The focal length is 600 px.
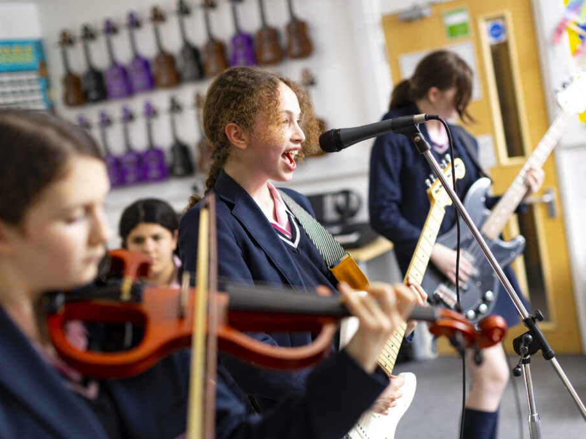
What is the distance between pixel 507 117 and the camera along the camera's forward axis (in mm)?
3676

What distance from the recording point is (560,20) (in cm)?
339

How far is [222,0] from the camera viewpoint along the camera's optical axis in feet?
14.9

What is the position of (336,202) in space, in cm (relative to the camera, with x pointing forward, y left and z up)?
(424, -31, 12)

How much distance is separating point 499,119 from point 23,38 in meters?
4.04

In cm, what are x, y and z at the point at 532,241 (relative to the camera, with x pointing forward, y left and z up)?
(368, -149, -14)

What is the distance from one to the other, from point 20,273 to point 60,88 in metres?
5.07

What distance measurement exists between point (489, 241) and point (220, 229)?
1396 millimetres

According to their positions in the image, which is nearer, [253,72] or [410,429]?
[253,72]

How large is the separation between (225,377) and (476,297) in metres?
1.61

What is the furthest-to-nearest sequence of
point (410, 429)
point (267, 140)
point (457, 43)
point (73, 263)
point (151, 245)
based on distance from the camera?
point (457, 43), point (410, 429), point (151, 245), point (267, 140), point (73, 263)

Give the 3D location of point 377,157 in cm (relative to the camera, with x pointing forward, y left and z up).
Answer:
(255, -36, 27)

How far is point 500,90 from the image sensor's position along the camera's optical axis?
12.0 feet

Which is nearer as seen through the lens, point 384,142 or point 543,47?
point 384,142

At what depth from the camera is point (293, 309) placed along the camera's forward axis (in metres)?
0.87

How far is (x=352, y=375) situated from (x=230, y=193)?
0.78m

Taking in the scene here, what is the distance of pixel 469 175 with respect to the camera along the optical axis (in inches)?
97.3

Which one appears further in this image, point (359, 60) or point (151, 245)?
point (359, 60)

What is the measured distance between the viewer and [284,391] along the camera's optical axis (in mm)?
1391

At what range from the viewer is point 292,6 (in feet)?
14.2

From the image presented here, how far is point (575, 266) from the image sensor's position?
11.6ft

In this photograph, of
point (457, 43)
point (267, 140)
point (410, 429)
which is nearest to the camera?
point (267, 140)

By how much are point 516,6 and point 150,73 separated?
2.85 metres
